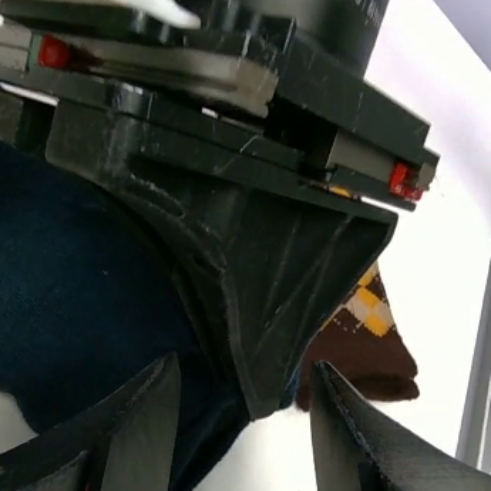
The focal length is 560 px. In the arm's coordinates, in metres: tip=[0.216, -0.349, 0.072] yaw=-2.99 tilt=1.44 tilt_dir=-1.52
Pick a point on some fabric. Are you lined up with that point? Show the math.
Fabric: pixel (4, 262)
Spot straight below the gripper: (231, 377)
Offset right in the image ≈ -0.057 m
Offset up in the image ≈ 0.042 m
Image right, in the arm's axes = (cos(yaw), sin(yaw)) = (cos(-2.99), sin(-2.99)) = (-0.989, -0.151)
Image up, in the arm's axes = (-sin(yaw), cos(yaw)) = (0.151, -0.989)
Move = offset right × image right + offset up × image up = -0.057 × (-0.989, -0.151) + 0.042 × (0.151, -0.989) = (0.063, -0.033) m
Goal = tip + move = (0.216, -0.349) + (0.063, -0.033) = (0.279, -0.382) m
Distance to move = √(0.063² + (-0.033)²) = 0.071 m
Lined up (within 0.02 m)? 0.071 ≥ 0.02, so no
